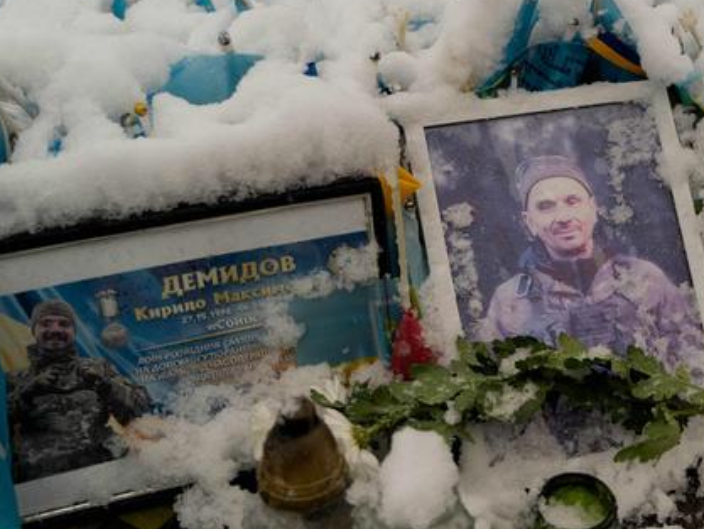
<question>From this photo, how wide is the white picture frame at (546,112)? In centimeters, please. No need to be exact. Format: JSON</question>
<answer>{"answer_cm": 22}</answer>
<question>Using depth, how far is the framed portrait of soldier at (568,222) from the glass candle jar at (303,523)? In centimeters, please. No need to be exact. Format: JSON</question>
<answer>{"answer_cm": 37}</answer>
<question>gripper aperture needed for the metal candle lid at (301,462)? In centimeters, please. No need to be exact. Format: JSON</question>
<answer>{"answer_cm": 8}</answer>
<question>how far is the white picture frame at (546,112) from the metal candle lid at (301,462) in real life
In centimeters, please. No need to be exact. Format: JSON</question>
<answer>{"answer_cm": 43}</answer>
